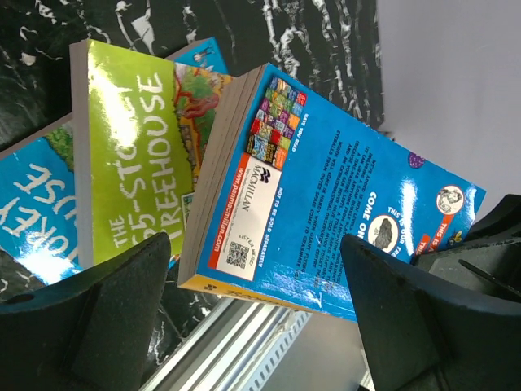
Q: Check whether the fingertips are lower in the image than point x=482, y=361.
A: no
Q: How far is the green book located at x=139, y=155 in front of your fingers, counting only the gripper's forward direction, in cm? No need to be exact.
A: 6
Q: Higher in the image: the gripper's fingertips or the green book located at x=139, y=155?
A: the green book located at x=139, y=155
